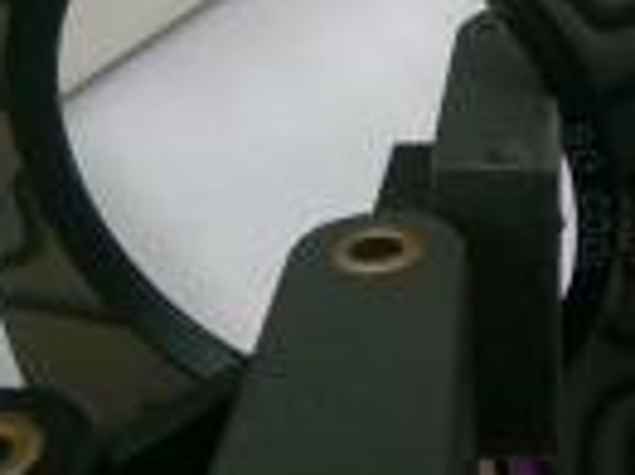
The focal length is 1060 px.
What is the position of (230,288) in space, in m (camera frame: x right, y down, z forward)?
(-0.022, 0.013, 0.300)

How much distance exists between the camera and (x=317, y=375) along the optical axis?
6.5 cm

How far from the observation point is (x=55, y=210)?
0.119 meters

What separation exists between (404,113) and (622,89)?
0.230m

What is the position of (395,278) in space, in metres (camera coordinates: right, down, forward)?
(0.005, 0.003, 0.073)

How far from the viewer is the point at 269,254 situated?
303 millimetres

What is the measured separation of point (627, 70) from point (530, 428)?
31 millimetres

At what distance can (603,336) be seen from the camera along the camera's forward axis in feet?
0.317

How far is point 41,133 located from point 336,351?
0.189ft

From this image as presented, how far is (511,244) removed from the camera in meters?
0.078

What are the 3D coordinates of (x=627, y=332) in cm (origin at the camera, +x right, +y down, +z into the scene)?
(2.8, 0.9, 9.5)

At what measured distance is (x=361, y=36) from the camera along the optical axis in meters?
0.342

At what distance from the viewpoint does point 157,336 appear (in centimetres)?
12.8

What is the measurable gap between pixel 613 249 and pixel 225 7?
30.0cm

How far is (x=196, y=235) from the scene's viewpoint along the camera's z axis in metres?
0.317

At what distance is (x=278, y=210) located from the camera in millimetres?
310
